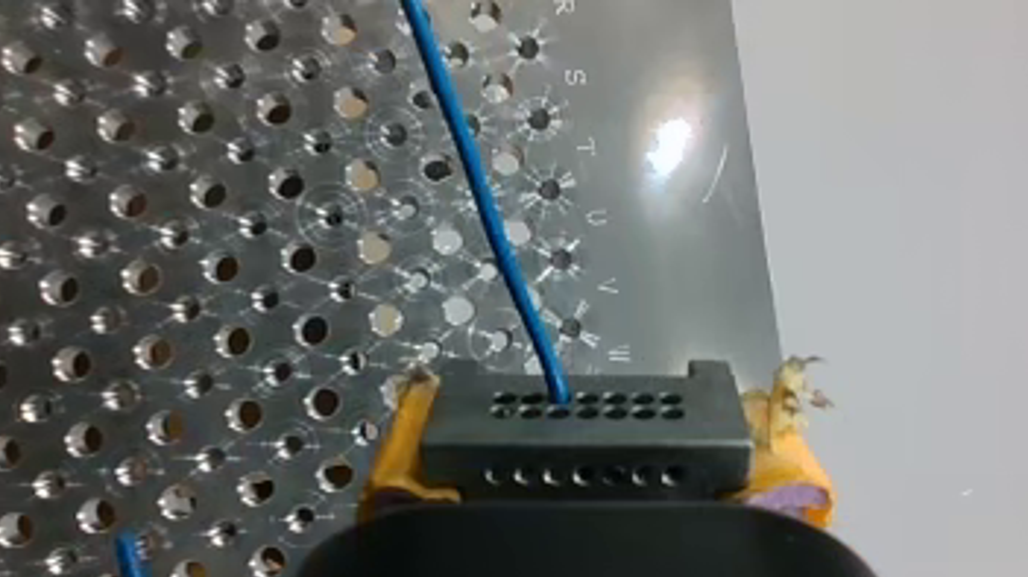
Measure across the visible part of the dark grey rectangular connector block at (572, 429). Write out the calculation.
True size ≈ 4.2 cm
Endpoints: (429, 429), (745, 429)
Size in pixels = 745 - 429 = 316 px
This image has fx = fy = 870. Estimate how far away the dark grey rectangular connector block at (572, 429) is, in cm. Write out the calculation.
Depth = focal length * true size / size in pixels = 870 * 4.2 / 316 = 11.6 cm
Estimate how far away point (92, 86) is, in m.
0.230
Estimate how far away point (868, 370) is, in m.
0.268
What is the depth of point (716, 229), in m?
0.258
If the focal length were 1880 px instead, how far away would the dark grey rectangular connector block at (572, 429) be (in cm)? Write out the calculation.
Depth = focal length * true size / size in pixels = 1880 * 4.2 / 316 = 25.0 cm
